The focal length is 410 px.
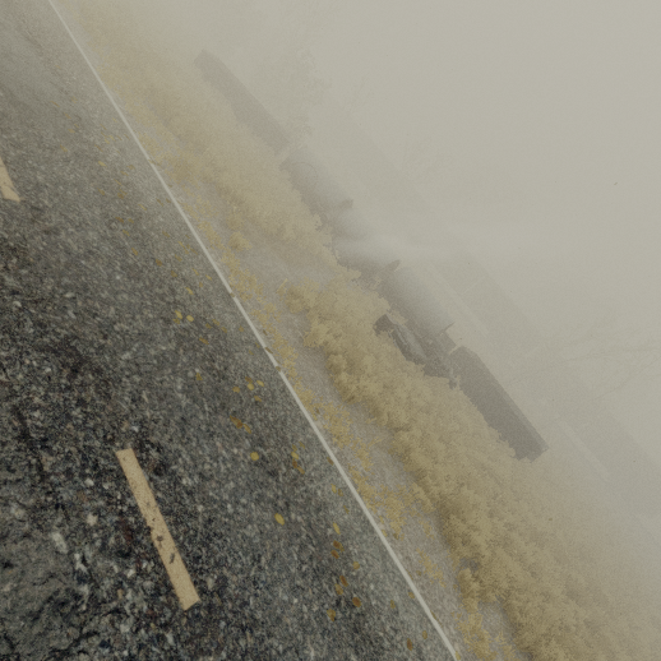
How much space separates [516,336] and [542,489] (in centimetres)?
2826

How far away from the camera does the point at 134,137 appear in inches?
371

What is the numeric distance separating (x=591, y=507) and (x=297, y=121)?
2933 cm

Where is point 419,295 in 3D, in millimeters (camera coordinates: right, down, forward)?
(4220, -1673, 19416)

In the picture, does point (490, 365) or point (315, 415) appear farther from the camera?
point (490, 365)

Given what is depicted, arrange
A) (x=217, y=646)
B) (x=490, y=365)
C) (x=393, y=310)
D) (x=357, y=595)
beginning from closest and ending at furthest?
(x=217, y=646)
(x=357, y=595)
(x=393, y=310)
(x=490, y=365)

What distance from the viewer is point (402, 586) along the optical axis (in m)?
6.02

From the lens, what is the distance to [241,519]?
446 cm

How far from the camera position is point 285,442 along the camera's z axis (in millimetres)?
6060

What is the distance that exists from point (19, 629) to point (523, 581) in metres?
9.71

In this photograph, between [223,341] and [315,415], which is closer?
[223,341]

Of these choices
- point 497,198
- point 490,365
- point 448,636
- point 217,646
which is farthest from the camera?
point 497,198

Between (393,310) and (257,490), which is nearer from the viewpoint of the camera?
(257,490)

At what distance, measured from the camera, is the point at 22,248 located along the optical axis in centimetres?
459

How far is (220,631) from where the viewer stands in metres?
3.50

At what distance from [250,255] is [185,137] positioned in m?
5.12

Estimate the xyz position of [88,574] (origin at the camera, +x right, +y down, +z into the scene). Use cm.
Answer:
(-180, 182, 305)

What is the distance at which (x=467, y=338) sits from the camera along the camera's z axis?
3475 centimetres

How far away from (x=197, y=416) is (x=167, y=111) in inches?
443

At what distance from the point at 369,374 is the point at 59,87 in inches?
355
